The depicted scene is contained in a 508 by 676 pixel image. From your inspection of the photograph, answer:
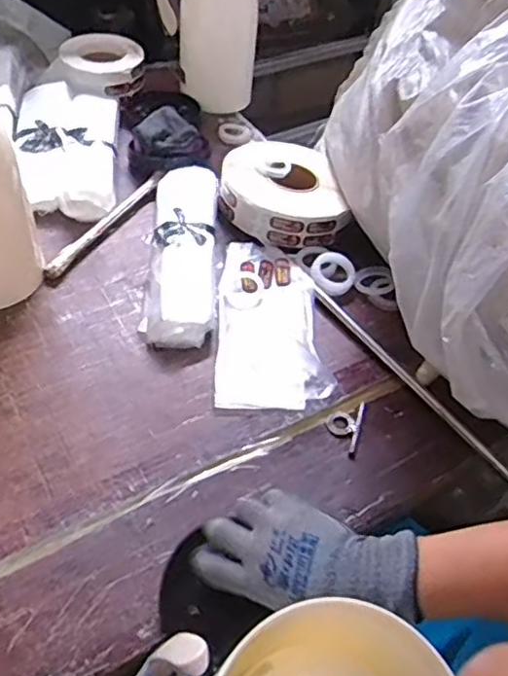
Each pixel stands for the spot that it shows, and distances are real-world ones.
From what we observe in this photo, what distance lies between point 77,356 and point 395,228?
1.268 feet

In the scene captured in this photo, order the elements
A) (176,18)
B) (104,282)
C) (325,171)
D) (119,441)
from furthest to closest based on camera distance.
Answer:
1. (176,18)
2. (325,171)
3. (104,282)
4. (119,441)

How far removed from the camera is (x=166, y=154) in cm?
96.8

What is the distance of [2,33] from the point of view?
1.985 m

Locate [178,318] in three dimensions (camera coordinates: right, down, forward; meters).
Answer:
(-0.089, -0.023, 0.744)

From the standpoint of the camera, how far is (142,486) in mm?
624

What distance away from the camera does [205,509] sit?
611 millimetres

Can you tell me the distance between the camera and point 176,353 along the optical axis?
29.50 inches

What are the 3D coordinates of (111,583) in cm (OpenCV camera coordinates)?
(-12.7, 21.8, 56.1)

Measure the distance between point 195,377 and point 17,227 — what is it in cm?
28.4

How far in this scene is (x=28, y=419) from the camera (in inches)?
26.31

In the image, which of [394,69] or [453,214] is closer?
[453,214]

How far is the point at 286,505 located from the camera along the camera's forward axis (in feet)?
1.675

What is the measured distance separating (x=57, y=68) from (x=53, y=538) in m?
0.825

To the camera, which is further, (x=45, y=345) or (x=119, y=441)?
(x=45, y=345)

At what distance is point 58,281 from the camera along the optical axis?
31.92 inches

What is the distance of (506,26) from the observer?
26.86 inches

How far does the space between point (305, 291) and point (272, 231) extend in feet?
0.360

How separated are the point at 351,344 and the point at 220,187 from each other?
322 millimetres

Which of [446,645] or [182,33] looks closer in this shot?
[446,645]

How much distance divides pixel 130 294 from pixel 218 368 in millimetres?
159

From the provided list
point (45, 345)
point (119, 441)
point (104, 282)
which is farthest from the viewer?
point (104, 282)

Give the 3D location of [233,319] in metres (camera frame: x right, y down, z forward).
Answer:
(-0.027, -0.024, 0.805)
